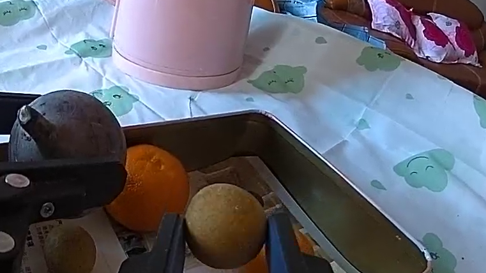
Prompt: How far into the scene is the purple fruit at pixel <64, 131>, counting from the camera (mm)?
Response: The depth is 131 mm.

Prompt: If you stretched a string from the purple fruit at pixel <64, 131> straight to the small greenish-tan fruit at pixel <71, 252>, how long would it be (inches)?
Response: About 2.4 in, straight-line.

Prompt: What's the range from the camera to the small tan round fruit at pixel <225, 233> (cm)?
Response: It's about 11.1 cm away.

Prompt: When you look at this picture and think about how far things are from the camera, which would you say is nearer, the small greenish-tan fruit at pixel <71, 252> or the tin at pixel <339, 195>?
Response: The small greenish-tan fruit is nearer.

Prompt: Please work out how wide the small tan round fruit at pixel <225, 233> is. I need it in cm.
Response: Approximately 2.4 cm.

